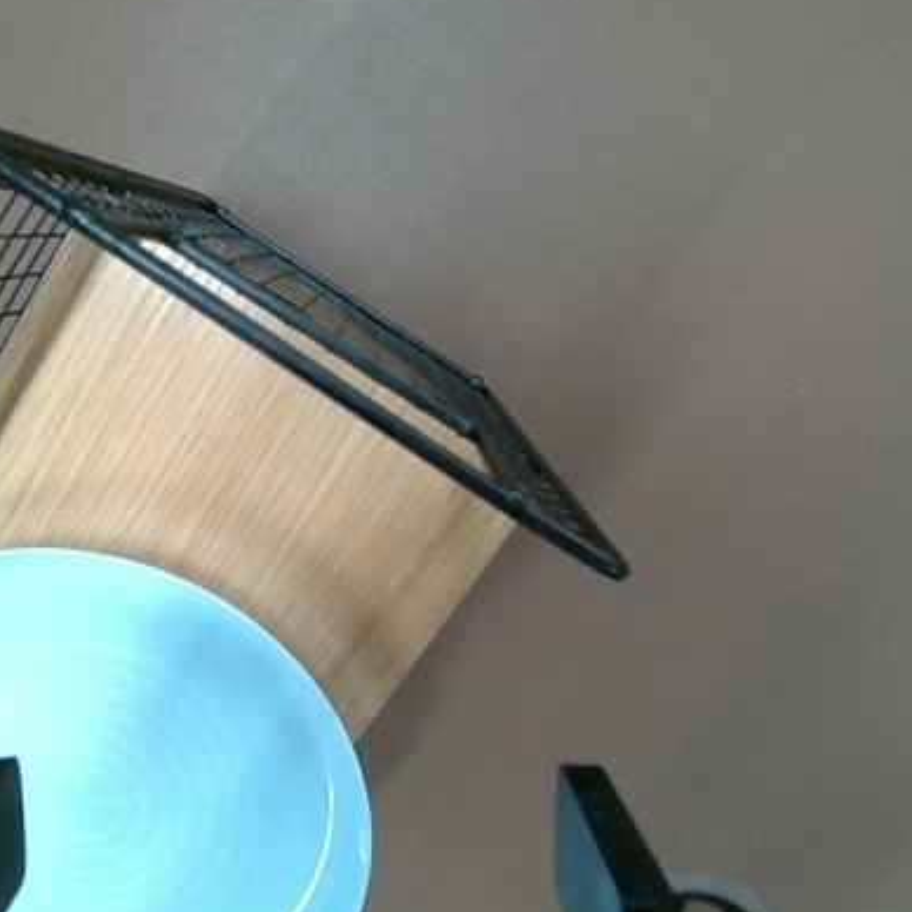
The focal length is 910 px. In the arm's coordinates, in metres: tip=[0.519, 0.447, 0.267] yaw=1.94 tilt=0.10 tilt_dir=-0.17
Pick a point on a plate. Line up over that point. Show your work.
Plate: at (69, 783)
Spot straight below the gripper: (338, 577)
Gap right in the image ≈ -0.085 m
Gap up in the image ≈ -0.065 m
Image right, in the arm's axes = (cos(yaw), sin(yaw)) = (cos(1.94), sin(1.94)) = (-0.361, 0.933)
Image up, in the arm's axes = (-sin(yaw), cos(yaw)) = (-0.933, -0.361)
Move = gap right × image right + gap up × image up = -0.085 × (-0.361, 0.933) + (-0.065) × (-0.933, -0.361) = (0.091, -0.056) m
Target = tip + move = (0.519, 0.447) + (0.091, -0.056) = (0.610, 0.391) m
Distance to move = √(0.091² + (-0.056)²) = 0.107 m
Lined up before moving (within 0.02 m)? 0.107 ≥ 0.02, so no
